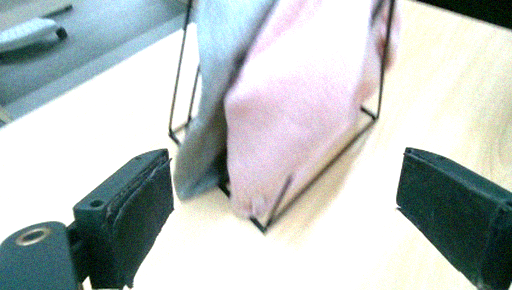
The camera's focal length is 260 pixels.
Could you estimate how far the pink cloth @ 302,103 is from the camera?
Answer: In camera coordinates, the pink cloth @ 302,103 has a depth of 5.2in.
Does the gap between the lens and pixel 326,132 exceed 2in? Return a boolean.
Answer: True
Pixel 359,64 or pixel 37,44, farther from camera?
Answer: Comparing pixel 37,44 and pixel 359,64, the more distant object is pixel 37,44.
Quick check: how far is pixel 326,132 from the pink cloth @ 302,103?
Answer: A straight line from pixel 326,132 to the pink cloth @ 302,103 would be 0.8in long.
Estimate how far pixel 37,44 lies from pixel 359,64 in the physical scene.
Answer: The distance of pixel 359,64 from pixel 37,44 is about 74.9in.
